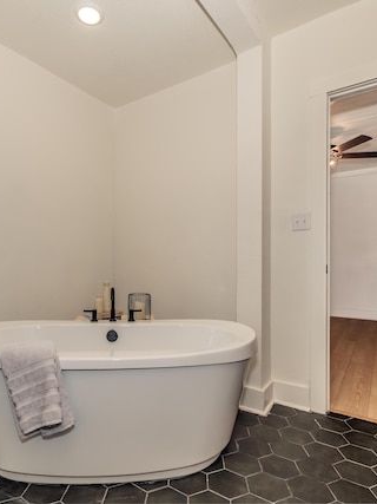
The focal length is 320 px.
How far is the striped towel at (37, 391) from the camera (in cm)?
122.8
